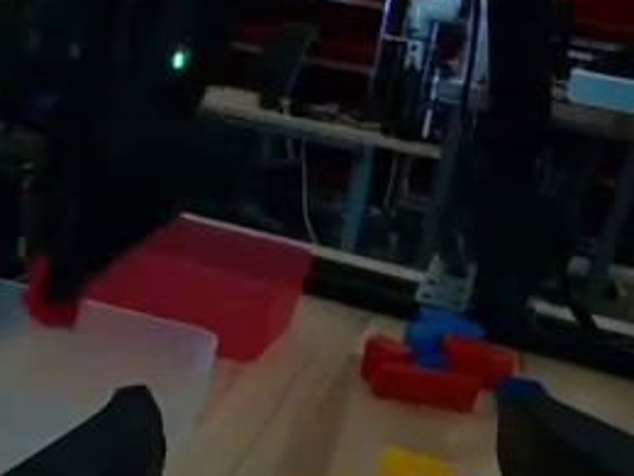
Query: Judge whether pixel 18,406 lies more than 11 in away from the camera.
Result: Yes
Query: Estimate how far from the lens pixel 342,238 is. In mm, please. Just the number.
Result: 3047
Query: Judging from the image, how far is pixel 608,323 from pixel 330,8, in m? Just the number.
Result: 2.579
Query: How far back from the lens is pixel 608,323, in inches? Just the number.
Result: 31.9
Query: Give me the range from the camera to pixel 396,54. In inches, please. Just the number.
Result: 121.4
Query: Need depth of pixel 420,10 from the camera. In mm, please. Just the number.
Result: 3101
